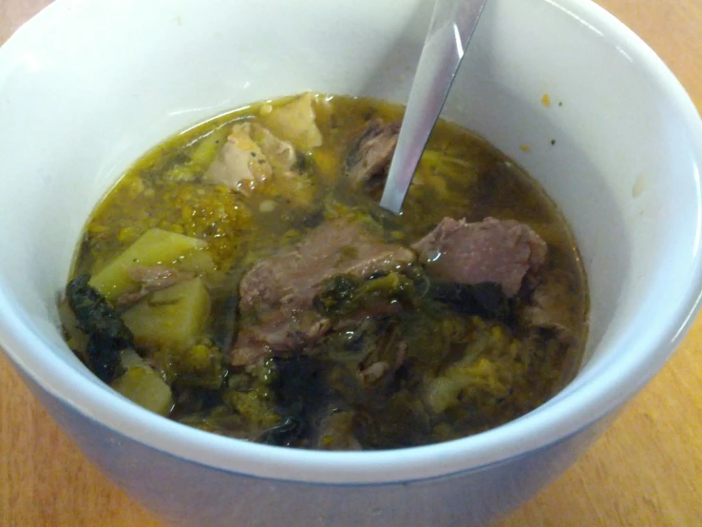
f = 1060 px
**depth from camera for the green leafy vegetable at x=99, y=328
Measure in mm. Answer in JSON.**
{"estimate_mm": 197}

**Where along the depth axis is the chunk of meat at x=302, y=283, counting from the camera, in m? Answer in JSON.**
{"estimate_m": 0.214}

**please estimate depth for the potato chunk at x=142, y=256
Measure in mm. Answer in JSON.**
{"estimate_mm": 219}

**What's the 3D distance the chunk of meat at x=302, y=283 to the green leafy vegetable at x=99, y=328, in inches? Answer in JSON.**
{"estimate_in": 1.6}

